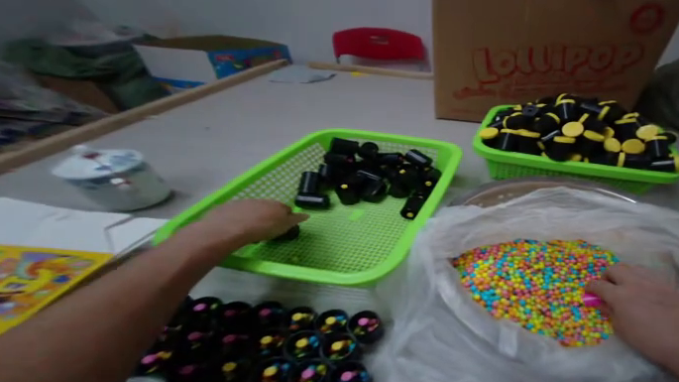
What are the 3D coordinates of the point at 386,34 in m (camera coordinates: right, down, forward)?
(0.224, -1.008, 1.626)

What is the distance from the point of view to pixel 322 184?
22.25 inches

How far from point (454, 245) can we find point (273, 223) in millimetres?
193

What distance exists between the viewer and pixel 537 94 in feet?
2.014

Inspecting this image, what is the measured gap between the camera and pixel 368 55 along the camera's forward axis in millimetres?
1709

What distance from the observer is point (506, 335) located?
0.232m

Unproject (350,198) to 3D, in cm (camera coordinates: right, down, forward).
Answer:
(1.9, 1.5, 53.7)

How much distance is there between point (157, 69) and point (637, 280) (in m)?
2.012

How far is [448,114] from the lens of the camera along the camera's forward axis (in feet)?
2.547

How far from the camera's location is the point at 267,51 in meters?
1.666

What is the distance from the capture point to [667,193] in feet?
1.224

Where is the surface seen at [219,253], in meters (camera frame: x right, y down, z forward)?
(-0.093, 0.073, 0.345)

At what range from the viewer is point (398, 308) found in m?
0.341

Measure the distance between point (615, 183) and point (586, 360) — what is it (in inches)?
14.21

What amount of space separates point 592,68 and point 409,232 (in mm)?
597

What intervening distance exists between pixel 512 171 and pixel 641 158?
0.675 feet

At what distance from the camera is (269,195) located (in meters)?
0.536

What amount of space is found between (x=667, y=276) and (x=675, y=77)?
2.559 feet
